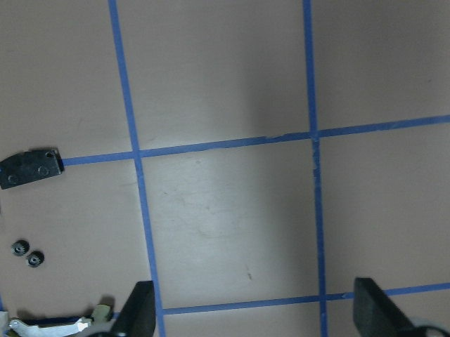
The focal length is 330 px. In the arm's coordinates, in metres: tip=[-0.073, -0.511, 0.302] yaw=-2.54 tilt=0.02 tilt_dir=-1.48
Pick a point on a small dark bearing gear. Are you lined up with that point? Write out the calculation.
Small dark bearing gear: pixel (21, 247)
Where the gripper would land: (234, 190)
Offset right in the image ≈ -0.312 m
Offset up in the image ≈ -0.077 m
Image right, in the arm's axes = (cos(yaw), sin(yaw)) = (cos(-2.54), sin(-2.54)) = (-0.824, -0.566)
Image up, in the arm's axes = (-sin(yaw), cos(yaw)) = (0.566, -0.824)
Move = offset right * image right + offset up * image up = -0.312 * (-0.824, -0.566) + (-0.077) * (0.566, -0.824) = (0.214, 0.240) m
New position = tip + move = (-0.073, -0.511) + (0.214, 0.240) = (0.141, -0.271) m
Length of the move = sqrt(0.214^2 + 0.240^2) = 0.322 m
Lined up (within 0.02 m)? 0.322 >= 0.02, so no
